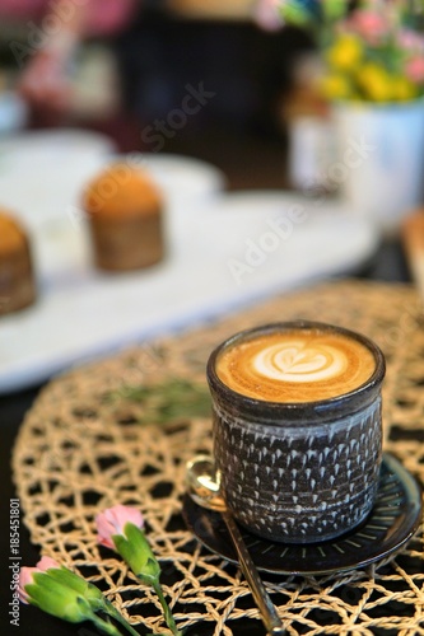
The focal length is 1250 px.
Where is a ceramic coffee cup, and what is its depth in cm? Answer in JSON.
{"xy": [297, 428], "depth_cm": 53.0}
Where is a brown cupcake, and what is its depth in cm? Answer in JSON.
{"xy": [125, 219], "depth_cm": 87.3}
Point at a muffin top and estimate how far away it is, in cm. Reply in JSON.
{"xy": [121, 192], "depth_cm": 88.1}
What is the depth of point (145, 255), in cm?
89.3
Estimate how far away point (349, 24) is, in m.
0.91
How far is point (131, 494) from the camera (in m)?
0.63
